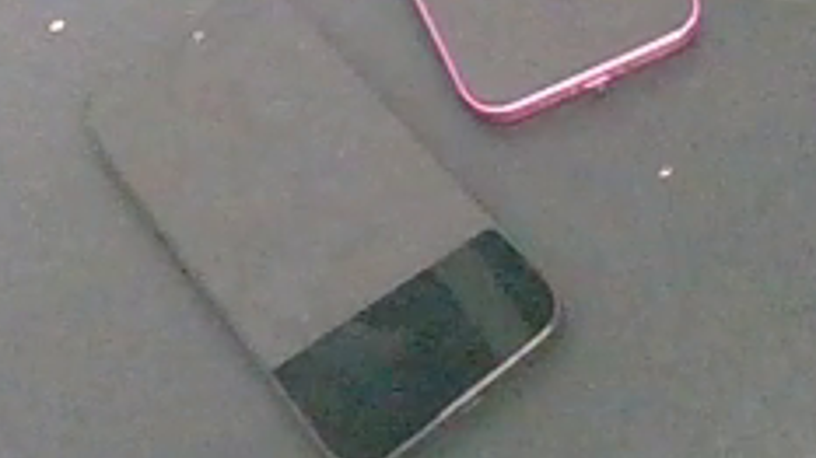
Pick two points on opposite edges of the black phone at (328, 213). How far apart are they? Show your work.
True size ≈ 7.0 cm
Edge pixels: (210, 303), (419, 144)
Size in pixels = √((419 - 210)² + (303 - 144)²) = 263 px
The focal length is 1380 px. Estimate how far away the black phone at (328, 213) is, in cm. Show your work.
Depth = focal length × true size / size in pixels = 1380 × 7.0 / 263 = 36.7 cm
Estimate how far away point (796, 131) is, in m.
0.361
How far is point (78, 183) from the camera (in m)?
0.395
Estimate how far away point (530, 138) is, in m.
0.375
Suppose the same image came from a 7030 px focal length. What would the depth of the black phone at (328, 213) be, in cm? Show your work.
Depth = focal length × true size / size in pixels = 7030 × 7.0 / 263 = 187.1 cm
